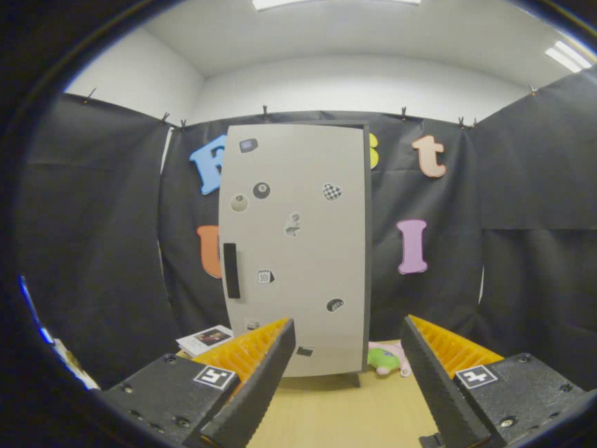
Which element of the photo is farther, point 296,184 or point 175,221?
point 175,221

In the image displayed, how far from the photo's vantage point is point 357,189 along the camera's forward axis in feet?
1.80

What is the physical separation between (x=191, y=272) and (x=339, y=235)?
98.2 cm

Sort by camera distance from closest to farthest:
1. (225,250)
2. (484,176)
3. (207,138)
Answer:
1. (225,250)
2. (484,176)
3. (207,138)

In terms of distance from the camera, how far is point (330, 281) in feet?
1.72

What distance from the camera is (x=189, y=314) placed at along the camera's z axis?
3.726ft

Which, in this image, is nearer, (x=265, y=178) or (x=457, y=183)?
(x=265, y=178)

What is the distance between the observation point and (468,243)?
0.98 metres

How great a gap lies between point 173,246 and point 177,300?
0.36m

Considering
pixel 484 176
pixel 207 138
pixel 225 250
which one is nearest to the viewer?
pixel 225 250

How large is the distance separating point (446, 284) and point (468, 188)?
639mm

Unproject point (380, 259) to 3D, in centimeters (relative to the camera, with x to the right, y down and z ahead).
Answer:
(39.7, 19.9, 105.2)

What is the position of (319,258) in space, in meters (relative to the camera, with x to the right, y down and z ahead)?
(0.048, 0.093, 0.524)

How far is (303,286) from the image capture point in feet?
1.69

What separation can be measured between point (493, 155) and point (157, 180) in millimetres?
1981

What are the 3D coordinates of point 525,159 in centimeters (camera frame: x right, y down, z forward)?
(102.7, -39.4, 61.7)

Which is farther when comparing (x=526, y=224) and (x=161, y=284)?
(x=161, y=284)

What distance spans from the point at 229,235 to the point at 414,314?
3.508 ft

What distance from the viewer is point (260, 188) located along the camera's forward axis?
0.51 meters

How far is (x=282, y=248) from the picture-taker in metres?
0.51

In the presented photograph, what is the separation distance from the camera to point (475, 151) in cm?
98.4

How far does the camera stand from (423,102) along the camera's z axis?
1.13 metres

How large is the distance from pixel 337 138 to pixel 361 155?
83 mm
